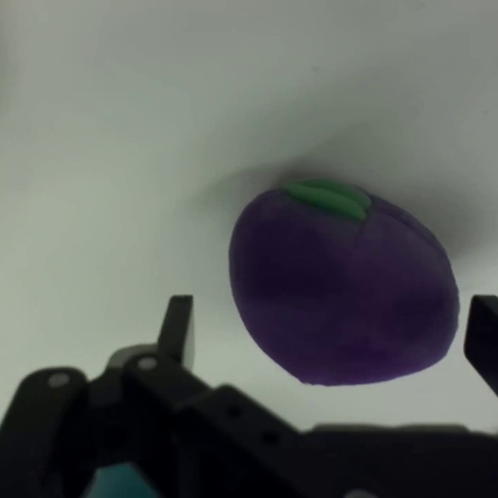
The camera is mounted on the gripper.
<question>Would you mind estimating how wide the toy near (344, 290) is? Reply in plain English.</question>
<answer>Around 73 millimeters, I'd say.</answer>
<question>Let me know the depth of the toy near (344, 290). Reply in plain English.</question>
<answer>158 millimeters.</answer>
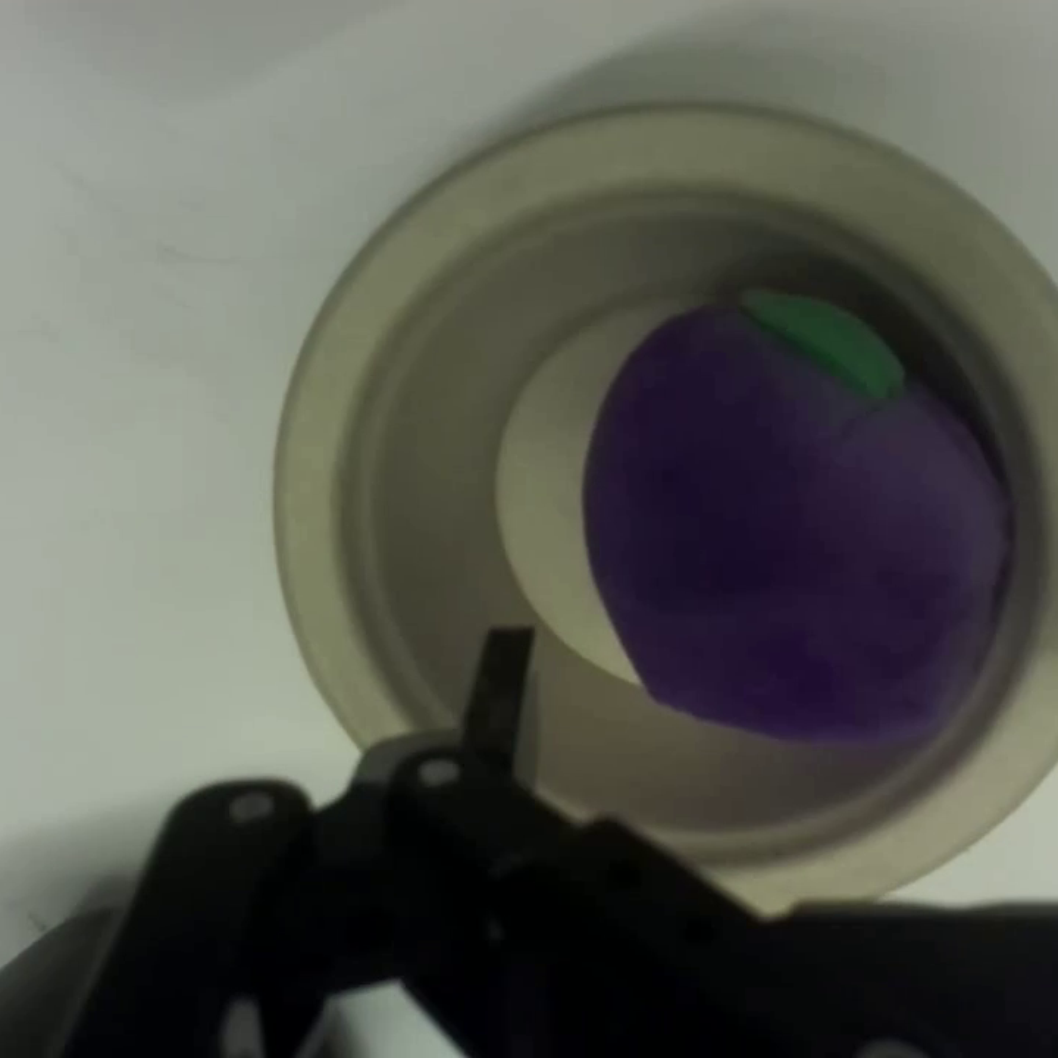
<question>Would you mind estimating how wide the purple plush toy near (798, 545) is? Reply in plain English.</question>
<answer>Around 74 millimeters, I'd say.</answer>
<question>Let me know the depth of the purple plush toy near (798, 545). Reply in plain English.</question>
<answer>170 millimeters.</answer>
